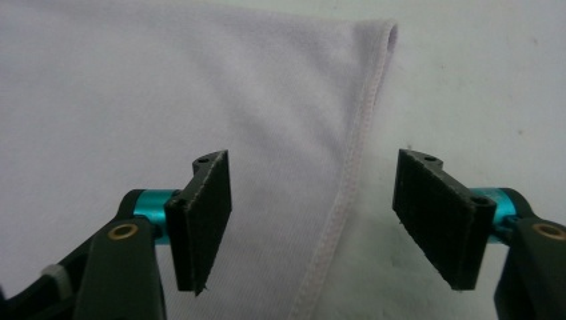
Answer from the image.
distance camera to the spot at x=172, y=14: 19 centimeters
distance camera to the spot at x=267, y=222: 12 centimeters
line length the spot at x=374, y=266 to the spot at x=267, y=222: 4 centimeters
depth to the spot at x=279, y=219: 12 centimeters
